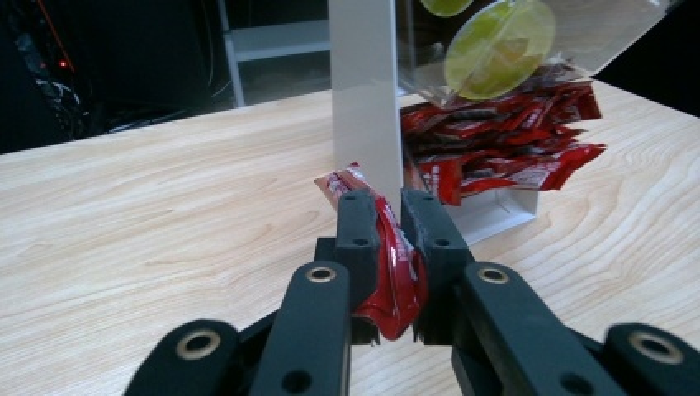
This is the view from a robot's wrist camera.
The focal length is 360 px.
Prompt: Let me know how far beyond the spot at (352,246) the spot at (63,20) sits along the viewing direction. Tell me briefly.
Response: Close to 1359mm.

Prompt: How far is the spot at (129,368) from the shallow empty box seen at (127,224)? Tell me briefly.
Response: I'd need a view that shows the shallow empty box, and this one doesn't.

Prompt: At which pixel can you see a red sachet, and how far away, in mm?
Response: (395,273), 87mm

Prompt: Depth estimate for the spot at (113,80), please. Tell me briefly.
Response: Its depth is about 1585mm.

